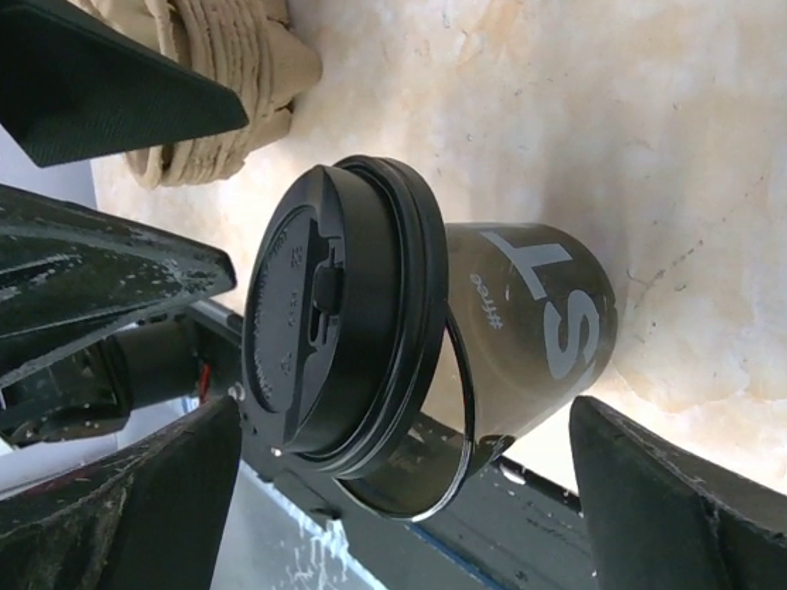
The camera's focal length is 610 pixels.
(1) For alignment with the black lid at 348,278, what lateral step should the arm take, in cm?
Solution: From here, 1.2 centimeters left.
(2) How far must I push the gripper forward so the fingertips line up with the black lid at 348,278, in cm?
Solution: Roughly 1.6 centimeters.
